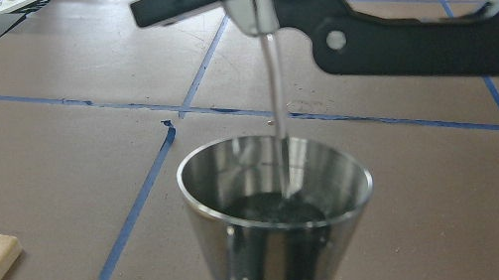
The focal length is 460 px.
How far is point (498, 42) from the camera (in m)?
0.115
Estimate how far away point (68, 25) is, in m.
0.874
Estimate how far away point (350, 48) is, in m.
0.126
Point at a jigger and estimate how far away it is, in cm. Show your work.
Position in the image: (272, 267)
Endpoints: (193, 226), (355, 226)
Size in the image = 355 - 193 = 162 px
True size ≈ 6.9 cm
Distance from the camera = focal length * true size / size in the image = 460 * 6.9 / 162 = 19.6 cm
